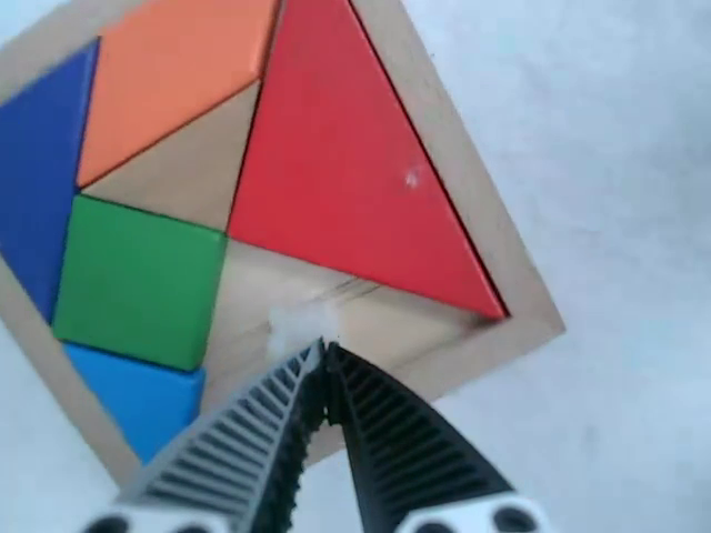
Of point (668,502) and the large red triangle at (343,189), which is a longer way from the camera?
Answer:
Point (668,502).
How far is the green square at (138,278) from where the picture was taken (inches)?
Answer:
Roughly 4.5 inches.
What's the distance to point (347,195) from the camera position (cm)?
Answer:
Roughly 11.0 centimetres.
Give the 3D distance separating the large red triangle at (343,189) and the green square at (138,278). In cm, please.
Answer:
Roughly 5.1 centimetres.
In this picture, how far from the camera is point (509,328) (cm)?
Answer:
Roughly 11.9 centimetres.
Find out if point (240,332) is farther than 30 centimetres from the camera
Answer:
No.
